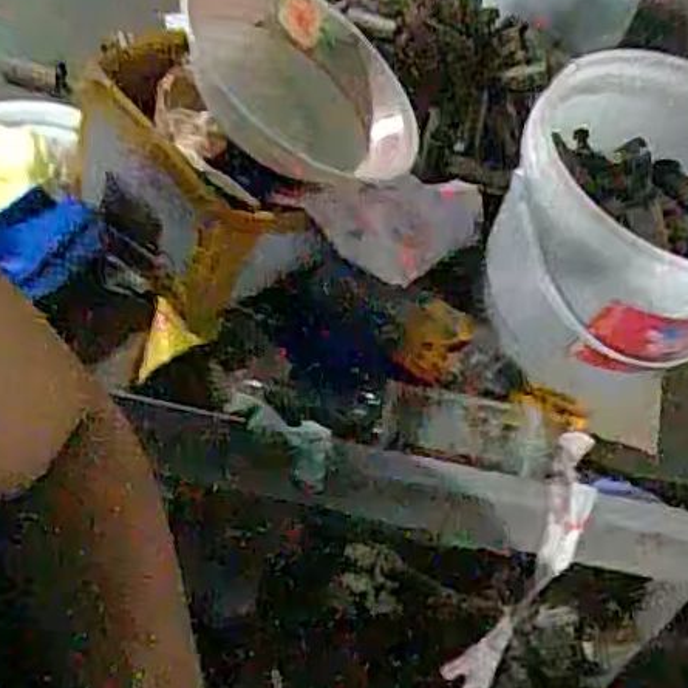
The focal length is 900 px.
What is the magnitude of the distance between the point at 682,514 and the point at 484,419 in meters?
0.153

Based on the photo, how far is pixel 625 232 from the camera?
554 mm

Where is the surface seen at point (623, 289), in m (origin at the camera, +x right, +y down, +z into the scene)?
(0.184, -0.036, 0.589)

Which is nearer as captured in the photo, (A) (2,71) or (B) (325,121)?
(B) (325,121)

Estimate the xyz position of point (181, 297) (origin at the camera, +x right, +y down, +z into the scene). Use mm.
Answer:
(-129, -37, 713)

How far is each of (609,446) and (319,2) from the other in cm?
41.9

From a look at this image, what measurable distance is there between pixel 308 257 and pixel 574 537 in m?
0.278

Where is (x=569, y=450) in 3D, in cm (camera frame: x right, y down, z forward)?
(16.5, 7.8, 66.1)

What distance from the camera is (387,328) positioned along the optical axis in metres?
0.676

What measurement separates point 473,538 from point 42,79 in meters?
0.642

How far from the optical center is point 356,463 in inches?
25.62

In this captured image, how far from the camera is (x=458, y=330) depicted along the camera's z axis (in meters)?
0.674

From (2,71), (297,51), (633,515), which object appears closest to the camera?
(633,515)

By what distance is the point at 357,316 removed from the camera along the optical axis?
2.226 ft

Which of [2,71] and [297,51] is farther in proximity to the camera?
[2,71]

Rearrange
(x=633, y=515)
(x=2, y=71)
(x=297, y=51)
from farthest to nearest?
(x=2, y=71) > (x=297, y=51) > (x=633, y=515)

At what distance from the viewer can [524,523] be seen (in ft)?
2.104

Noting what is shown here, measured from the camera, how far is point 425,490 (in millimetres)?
651

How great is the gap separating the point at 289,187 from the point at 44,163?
0.281m

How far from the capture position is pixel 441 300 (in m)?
0.690

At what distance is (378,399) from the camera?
658 millimetres

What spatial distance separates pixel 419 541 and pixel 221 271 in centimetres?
25.3

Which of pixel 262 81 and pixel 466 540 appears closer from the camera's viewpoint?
pixel 466 540
